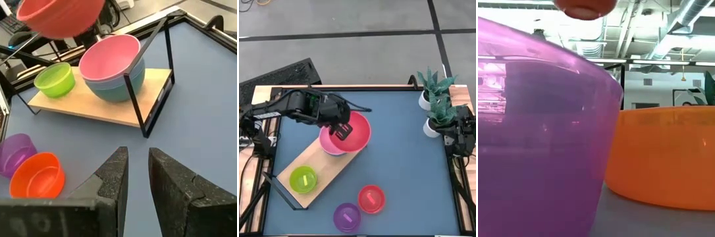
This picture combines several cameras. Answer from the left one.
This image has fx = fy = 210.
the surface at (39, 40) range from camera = 1008 millimeters
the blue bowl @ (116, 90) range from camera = 453 millimeters
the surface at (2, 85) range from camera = 773 millimeters
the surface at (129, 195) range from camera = 404 millimeters
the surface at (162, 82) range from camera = 520 millimeters
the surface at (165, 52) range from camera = 687 millimeters
